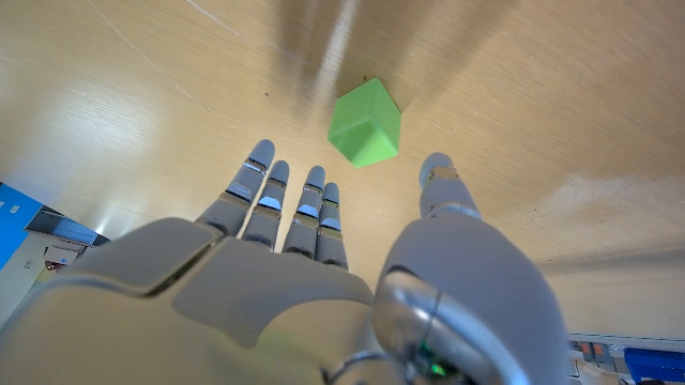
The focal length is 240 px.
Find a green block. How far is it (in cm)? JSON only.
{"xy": [365, 126], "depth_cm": 16.4}
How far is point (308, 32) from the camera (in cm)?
16.1
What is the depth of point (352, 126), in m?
0.167
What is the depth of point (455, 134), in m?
0.209
